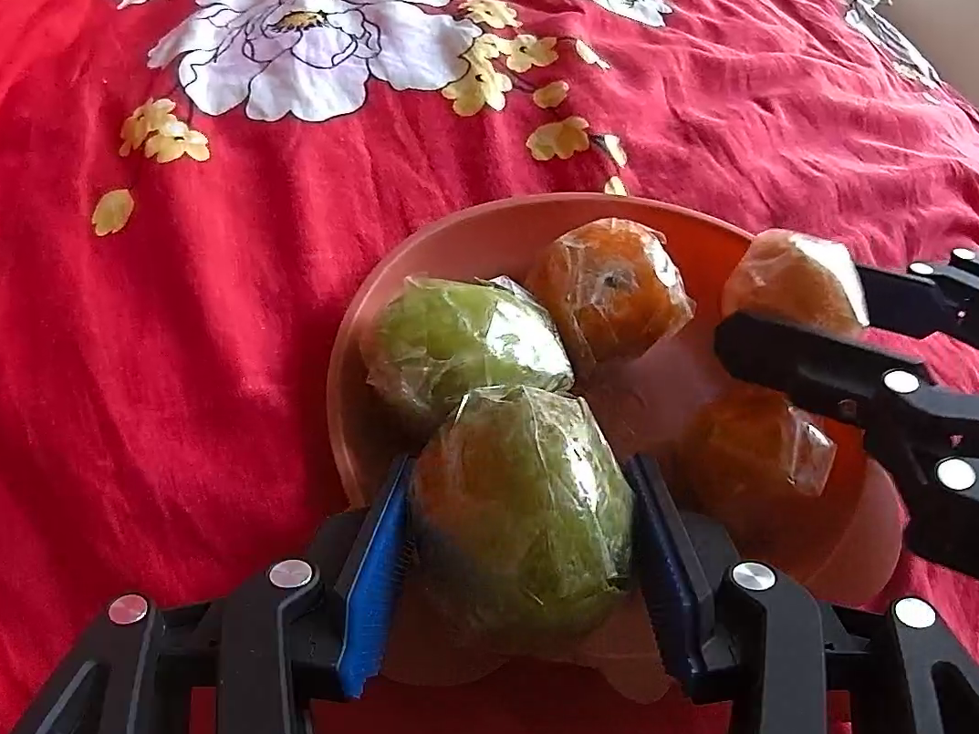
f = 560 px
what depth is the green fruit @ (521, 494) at I'd estimate 0.097 m.
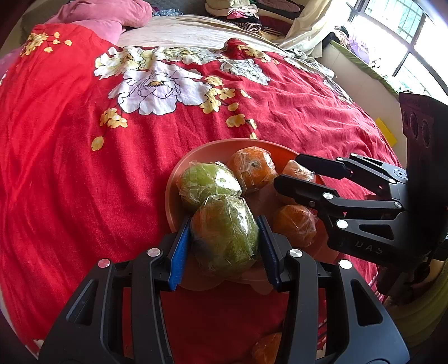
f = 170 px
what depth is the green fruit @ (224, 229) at I'd estimate 0.098 m.
